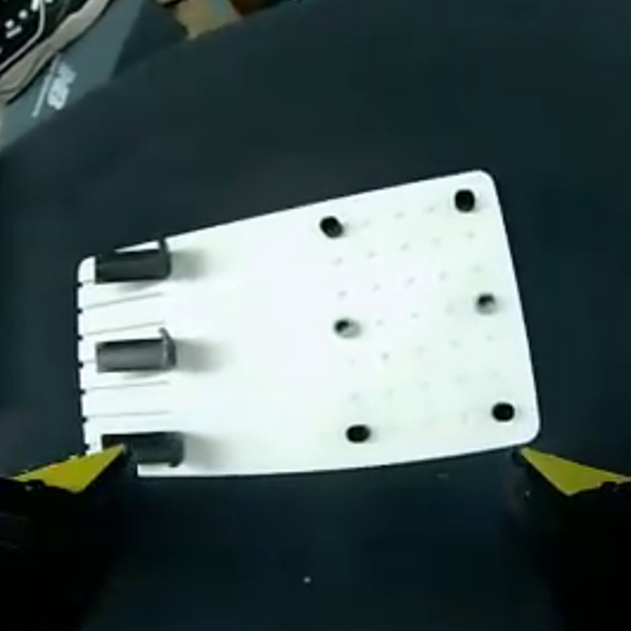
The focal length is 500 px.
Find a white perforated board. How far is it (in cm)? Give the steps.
Position in the image: (269, 387)
Edge pixels: (277, 214), (320, 469)
Size in the image = √((320 − 277)² + (469 − 214)²) = 259 px
Actual size ≈ 15.8 cm
Depth = focal length × actual size ÷ size in the image = 500 × 15.8 ÷ 259 = 30.5 cm
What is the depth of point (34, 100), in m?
0.616
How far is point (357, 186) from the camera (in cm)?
31.4
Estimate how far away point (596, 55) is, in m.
0.289
